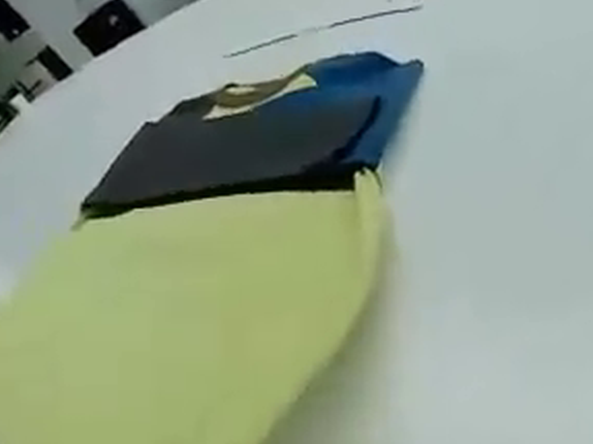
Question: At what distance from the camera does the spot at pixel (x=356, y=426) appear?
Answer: 167 millimeters.

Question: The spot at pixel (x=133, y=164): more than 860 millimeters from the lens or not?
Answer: No.

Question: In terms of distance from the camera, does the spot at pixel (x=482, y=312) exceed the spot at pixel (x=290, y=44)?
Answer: No.

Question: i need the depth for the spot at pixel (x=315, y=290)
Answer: That's 205 millimeters.

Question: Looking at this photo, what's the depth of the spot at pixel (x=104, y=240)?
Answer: 338 millimeters or so.

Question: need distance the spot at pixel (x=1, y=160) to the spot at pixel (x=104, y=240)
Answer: I'd say 1029 millimeters.

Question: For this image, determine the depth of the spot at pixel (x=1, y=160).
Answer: It's 1068 millimeters away.

